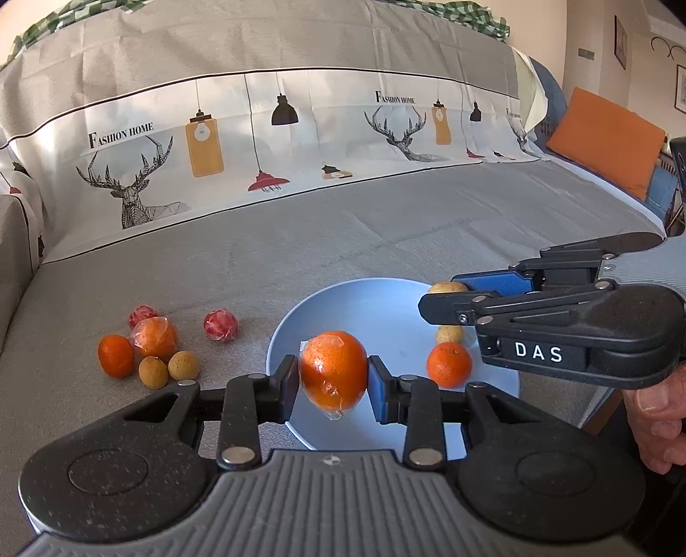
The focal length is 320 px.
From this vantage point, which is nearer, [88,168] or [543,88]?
[88,168]

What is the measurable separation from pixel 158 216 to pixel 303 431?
0.445 meters

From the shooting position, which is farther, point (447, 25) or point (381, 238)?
point (447, 25)

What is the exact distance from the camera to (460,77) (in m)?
0.736

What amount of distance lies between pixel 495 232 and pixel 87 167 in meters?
0.706

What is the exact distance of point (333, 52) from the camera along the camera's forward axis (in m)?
0.559

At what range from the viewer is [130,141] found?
0.444 metres

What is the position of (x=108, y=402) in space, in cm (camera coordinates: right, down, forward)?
(-19.1, 9.9, 20.7)

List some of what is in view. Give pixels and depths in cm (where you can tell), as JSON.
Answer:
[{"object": "orange cushion", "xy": [605, 137]}, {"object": "light blue plate", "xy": [356, 309], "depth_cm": 30.3}, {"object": "grey cover", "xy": [300, 240], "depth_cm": 41.5}, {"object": "red wrapped fruit", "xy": [220, 324], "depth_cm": 26.4}, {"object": "longan", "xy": [448, 333]}]

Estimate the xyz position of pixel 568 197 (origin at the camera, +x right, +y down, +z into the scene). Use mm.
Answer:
(600, -228, 636)

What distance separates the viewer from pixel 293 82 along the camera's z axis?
1.802 feet

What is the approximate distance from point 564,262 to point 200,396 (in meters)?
0.190

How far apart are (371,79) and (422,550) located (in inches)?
30.86

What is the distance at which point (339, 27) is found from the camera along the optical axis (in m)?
0.540

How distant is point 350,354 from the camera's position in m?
0.140

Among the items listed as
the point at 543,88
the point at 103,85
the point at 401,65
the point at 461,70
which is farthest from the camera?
the point at 543,88

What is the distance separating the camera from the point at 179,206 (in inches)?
19.34

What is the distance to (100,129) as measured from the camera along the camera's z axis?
0.402m
